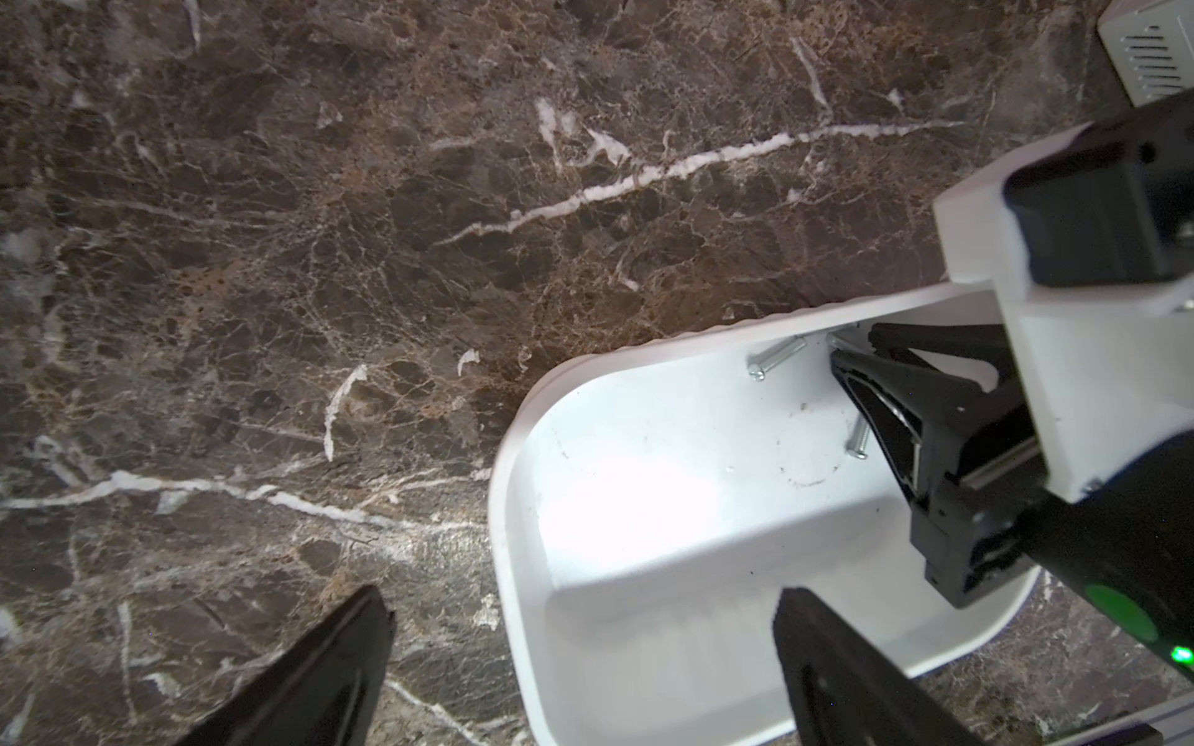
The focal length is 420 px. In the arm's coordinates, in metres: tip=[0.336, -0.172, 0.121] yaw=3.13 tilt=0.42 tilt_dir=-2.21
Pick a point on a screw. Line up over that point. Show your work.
Screw: at (756, 368)
Spot straight below the gripper: (527, 457)
Gap right in the picture ≈ 0.119 m
Gap up in the picture ≈ 0.035 m
Picture right, in the arm's axes = (cos(yaw), sin(yaw)) = (cos(3.13), sin(3.13)) = (-1.000, 0.012)
Picture up, in the arm's axes = (-sin(yaw), cos(yaw)) = (-0.012, -1.000)
Move = gap right × picture right + gap up × picture up = 0.119 × (-1.000, 0.012) + 0.035 × (-0.012, -1.000) = (-0.119, -0.034) m
Goal = tip + move = (0.336, -0.172) + (-0.119, -0.034) = (0.217, -0.206) m
Length of the move = √((-0.119)² + (-0.034)²) = 0.124 m
Lined up to begin with (within 0.02 m)? 0.124 ≥ 0.02, so no
